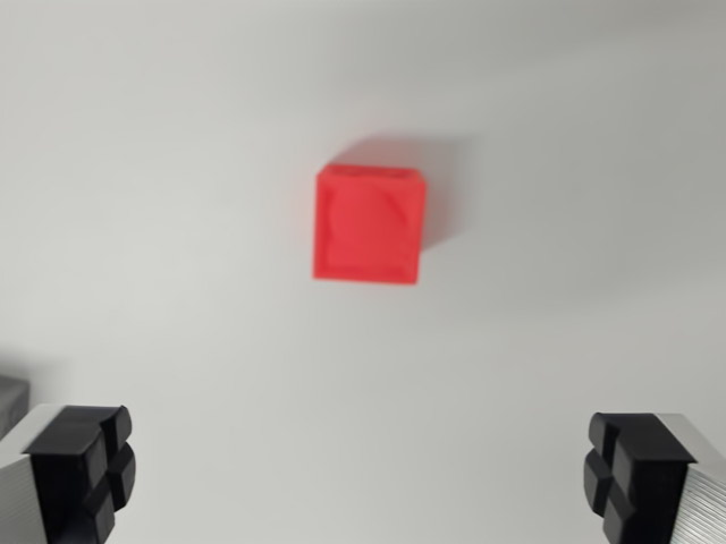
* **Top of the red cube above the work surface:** 51 mm
